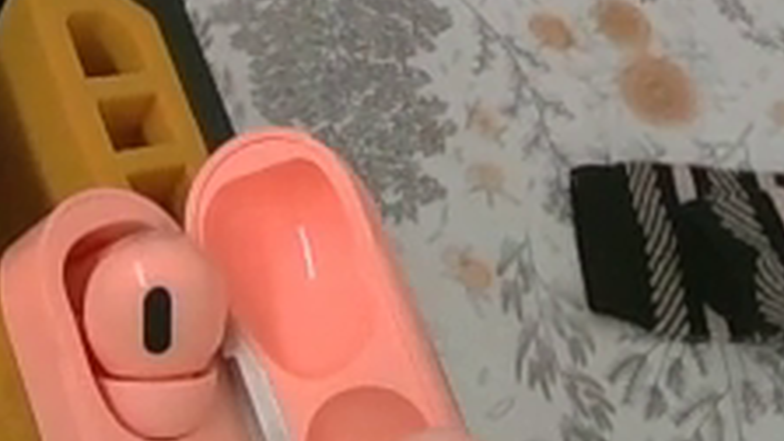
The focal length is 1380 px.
longest side of the earbud at (152, 309):
1 inch
the striped black sock at (694, 253) depth:
23 inches
